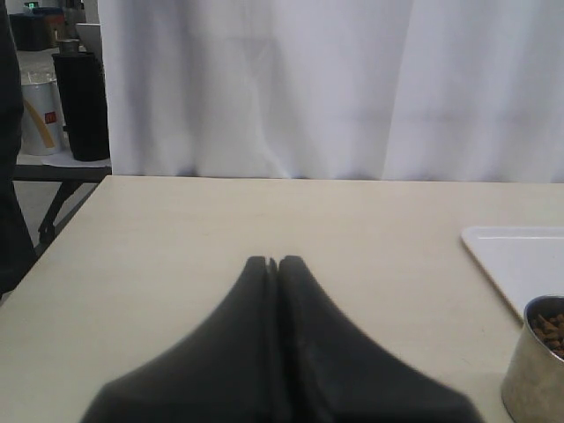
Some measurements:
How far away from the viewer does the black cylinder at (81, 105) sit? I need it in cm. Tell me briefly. The black cylinder at (81, 105) sits about 78.4 centimeters away.
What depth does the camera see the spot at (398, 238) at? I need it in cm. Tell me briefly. It's roughly 55.7 centimeters from the lens.
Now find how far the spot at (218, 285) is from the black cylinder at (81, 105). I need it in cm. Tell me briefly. My estimate is 50.7 centimeters.
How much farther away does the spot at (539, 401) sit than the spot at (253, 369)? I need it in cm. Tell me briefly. By about 23.9 centimeters.
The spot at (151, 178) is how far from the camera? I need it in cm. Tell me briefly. The camera is 68.0 centimeters from the spot at (151, 178).
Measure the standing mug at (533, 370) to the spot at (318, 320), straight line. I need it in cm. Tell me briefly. About 29.5 centimeters, straight-line.
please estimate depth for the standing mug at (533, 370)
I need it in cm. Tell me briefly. Roughly 30.3 centimeters.
